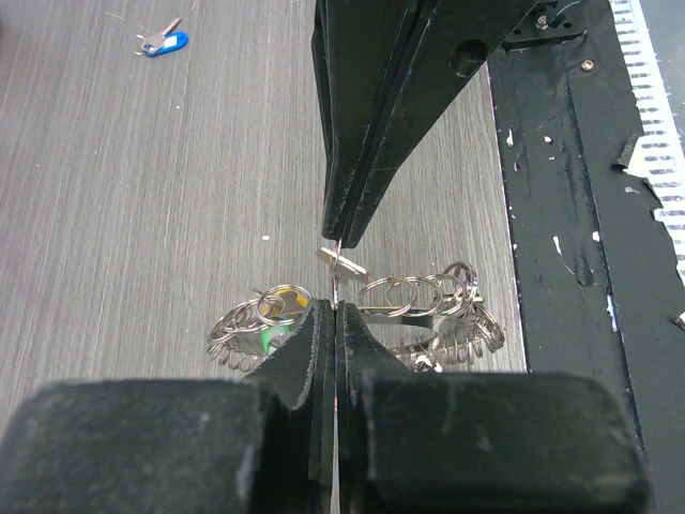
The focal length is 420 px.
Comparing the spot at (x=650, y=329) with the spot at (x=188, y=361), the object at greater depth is the spot at (x=188, y=361).
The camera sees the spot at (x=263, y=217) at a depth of 350 millimetres.
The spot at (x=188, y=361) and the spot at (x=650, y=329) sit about 325 millimetres from each other.
